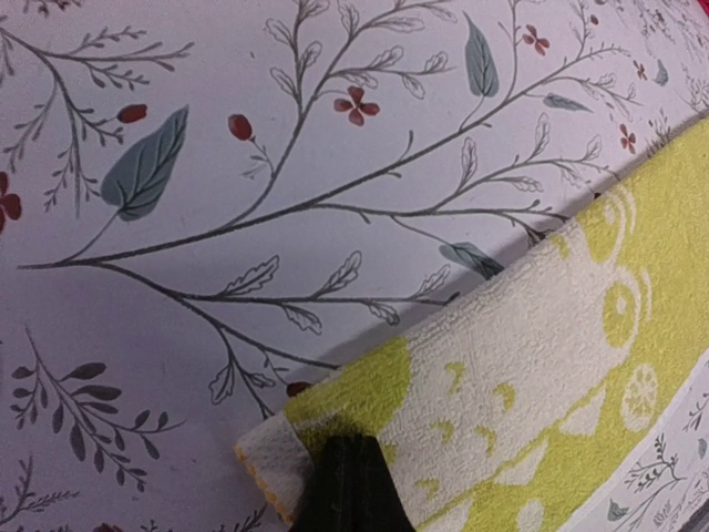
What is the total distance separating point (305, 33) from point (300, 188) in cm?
4.9

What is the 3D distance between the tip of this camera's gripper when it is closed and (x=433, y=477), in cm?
2.7

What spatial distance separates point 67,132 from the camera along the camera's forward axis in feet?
0.262

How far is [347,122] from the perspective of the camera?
0.100 m

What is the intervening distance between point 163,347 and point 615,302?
0.151m

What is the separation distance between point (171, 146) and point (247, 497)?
0.098 metres

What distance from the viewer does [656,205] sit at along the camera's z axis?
0.422 ft

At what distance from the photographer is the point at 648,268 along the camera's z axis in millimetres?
125

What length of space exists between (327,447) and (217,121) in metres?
0.088

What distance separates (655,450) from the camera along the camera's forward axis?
0.452 feet

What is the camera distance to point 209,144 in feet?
0.297

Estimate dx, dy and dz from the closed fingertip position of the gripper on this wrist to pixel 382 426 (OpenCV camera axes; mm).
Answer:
(8, -7, 1)

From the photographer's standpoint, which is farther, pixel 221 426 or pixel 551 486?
pixel 551 486

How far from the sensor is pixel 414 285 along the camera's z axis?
10.4cm

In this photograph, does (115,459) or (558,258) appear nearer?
(115,459)

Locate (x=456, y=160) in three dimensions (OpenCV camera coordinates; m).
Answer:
(0.032, -0.030, 0.108)

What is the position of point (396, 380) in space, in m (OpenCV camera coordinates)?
(0.012, 0.032, 0.096)

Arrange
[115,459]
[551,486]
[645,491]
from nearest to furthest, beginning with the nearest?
[115,459]
[551,486]
[645,491]

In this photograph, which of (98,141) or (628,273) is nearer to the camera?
(98,141)

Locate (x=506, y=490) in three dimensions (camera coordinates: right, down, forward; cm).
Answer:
(5.3, 7.7, 10.4)

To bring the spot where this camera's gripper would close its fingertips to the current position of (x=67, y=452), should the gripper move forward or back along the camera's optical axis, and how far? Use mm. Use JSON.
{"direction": "back", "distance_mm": 17}

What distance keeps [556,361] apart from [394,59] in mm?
110

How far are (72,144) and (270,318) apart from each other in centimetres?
7.4

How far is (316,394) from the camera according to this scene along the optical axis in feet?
0.305

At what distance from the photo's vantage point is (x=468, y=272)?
4.25 inches

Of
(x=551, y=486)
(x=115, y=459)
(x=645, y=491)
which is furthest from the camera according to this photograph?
(x=645, y=491)

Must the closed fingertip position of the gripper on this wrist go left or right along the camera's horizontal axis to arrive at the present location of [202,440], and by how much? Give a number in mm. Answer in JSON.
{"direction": "left", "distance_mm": 40}
